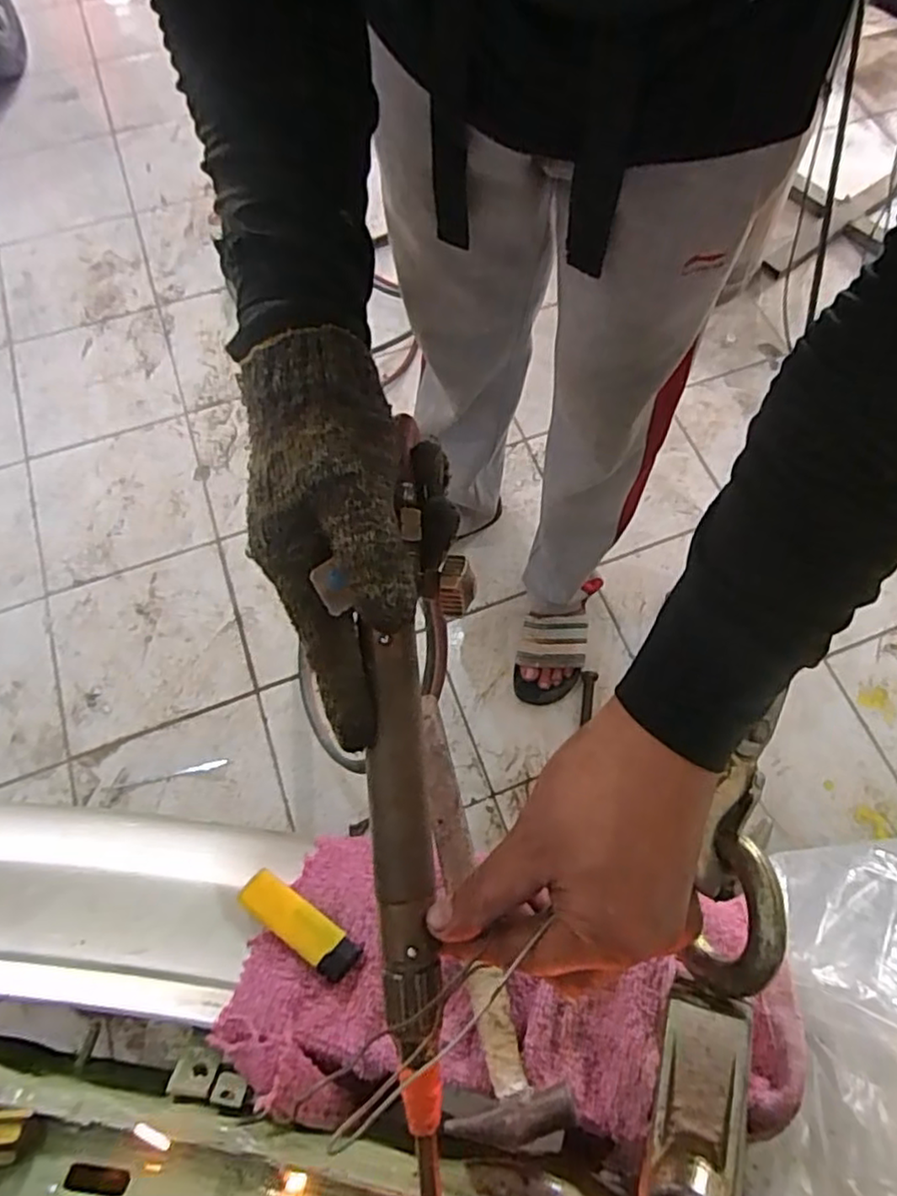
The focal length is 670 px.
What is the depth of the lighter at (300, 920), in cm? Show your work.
Opposite edges: (248, 881), (352, 969)
Physical span ~ 8.0 cm
Span in the image = sqrt((352 - 248)**2 + (969 - 881)**2) = 136 px
Distance = focal length * physical span / span in the image = 670 * 8.0 / 136 = 39.4 cm
